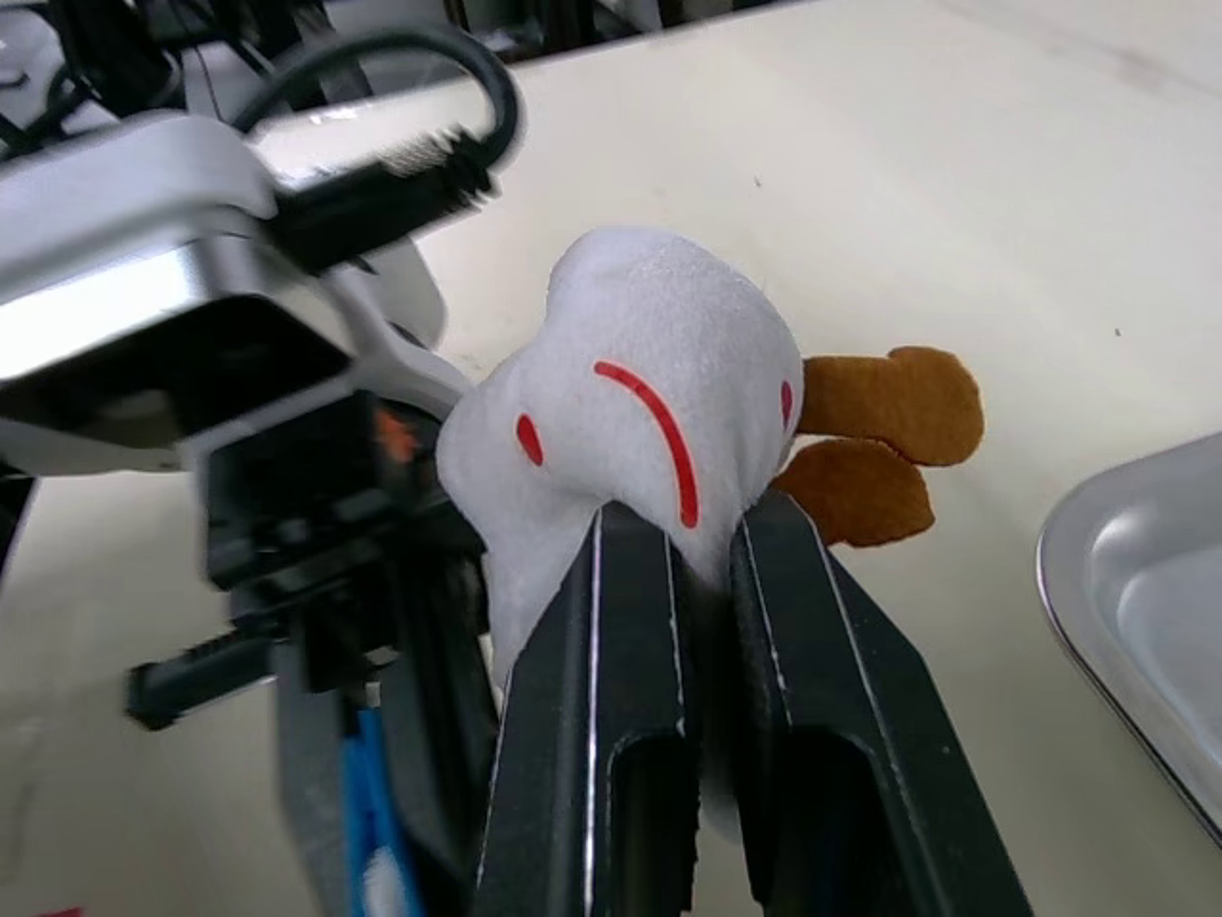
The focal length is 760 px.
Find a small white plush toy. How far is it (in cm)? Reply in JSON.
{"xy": [652, 396], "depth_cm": 8.4}
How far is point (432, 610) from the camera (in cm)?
13.5
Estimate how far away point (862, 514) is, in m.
0.125
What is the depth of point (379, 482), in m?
0.130
